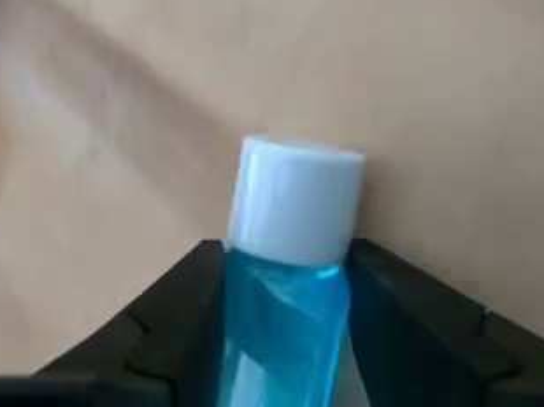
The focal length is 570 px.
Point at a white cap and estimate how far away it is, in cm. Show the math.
Position in the image: (297, 195)
Endpoints: (235, 194), (357, 212)
Size in the image = sqrt((357 - 235)^2 + (212 - 194)^2) = 123 px
Physical size: about 2.3 cm
Depth = focal length * physical size / size in the image = 570 * 2.3 / 123 = 10.7 cm
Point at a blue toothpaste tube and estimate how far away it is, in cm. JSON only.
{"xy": [283, 321], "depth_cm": 10.0}
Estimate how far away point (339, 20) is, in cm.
11.5
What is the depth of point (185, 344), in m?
0.065
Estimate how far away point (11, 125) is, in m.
0.185
